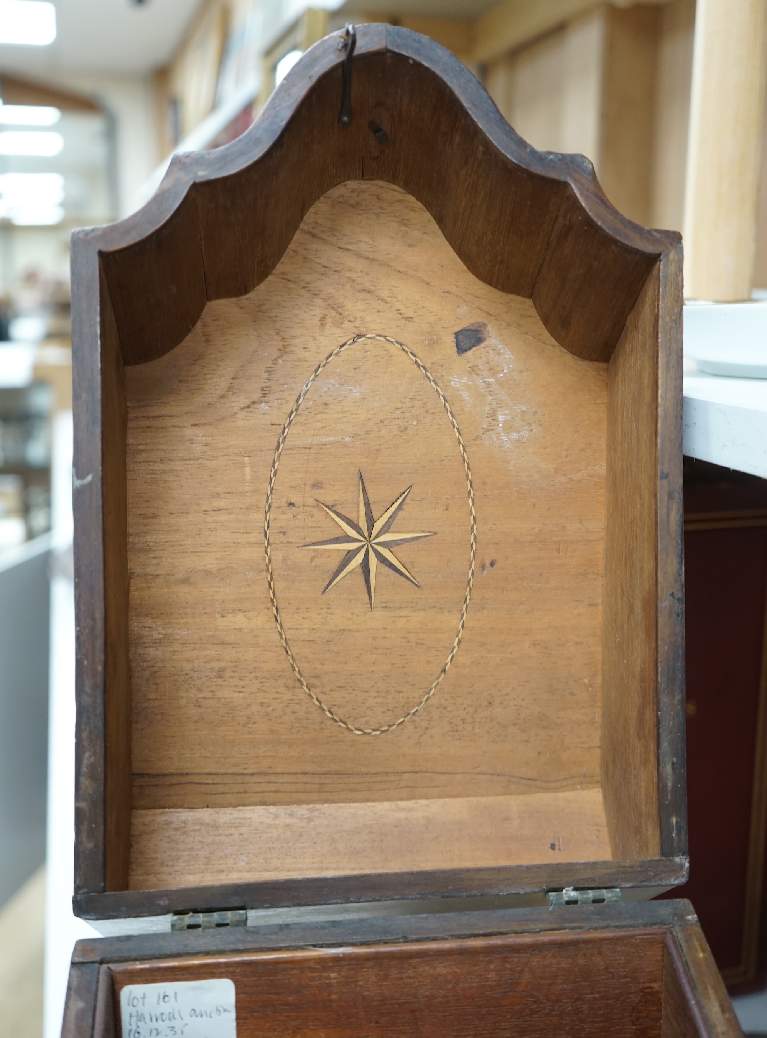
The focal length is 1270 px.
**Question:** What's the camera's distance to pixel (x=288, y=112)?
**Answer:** ~43.1 cm

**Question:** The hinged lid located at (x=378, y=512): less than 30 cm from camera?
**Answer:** no

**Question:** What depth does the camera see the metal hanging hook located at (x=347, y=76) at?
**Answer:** ~43.8 cm

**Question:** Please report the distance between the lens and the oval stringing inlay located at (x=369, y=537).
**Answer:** ~50.7 cm

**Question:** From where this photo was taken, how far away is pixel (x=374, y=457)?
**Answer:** ~50.6 cm

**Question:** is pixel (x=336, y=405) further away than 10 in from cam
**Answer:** yes

